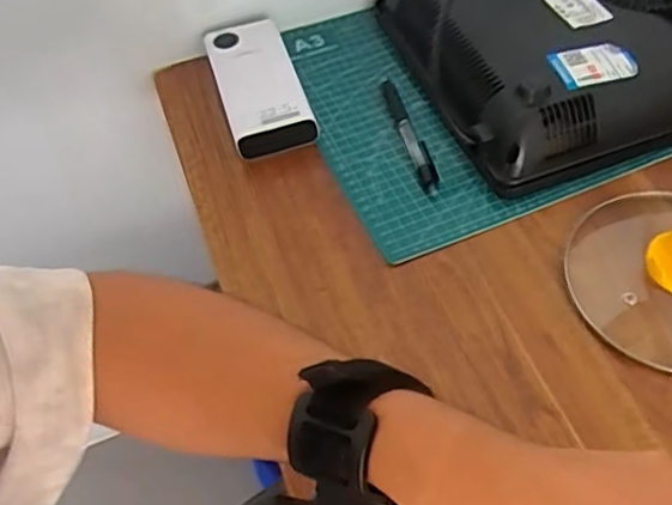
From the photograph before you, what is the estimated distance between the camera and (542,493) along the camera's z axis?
207mm

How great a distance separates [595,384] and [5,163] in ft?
2.589

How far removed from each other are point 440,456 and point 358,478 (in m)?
0.034

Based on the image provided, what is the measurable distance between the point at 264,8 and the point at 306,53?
0.058 meters

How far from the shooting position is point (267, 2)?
2.207 feet

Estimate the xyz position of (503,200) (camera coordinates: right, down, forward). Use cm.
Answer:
(13.2, -4.1, 52.6)

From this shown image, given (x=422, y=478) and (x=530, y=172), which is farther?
(x=530, y=172)

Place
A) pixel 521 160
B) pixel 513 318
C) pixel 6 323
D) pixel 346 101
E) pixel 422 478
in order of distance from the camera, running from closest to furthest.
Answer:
pixel 422 478 < pixel 6 323 < pixel 513 318 < pixel 521 160 < pixel 346 101

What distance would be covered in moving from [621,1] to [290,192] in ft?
1.109

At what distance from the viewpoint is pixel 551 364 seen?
44.0cm

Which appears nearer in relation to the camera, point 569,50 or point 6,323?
point 6,323

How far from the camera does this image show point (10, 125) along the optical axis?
882 millimetres

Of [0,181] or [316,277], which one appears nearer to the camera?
[316,277]

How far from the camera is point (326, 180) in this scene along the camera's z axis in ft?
1.856

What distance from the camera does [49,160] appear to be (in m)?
0.918

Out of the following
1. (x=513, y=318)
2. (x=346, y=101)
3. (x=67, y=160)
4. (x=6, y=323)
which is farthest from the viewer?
(x=67, y=160)

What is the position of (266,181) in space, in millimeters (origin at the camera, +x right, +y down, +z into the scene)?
(-54, -57, 576)

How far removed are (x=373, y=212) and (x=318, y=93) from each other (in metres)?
0.156

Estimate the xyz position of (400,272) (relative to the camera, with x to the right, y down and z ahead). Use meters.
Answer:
(0.048, 0.015, 0.500)

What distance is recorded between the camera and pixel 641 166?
0.539m

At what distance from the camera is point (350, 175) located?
0.563 m

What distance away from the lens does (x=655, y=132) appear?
544mm

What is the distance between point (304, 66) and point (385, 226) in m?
0.210
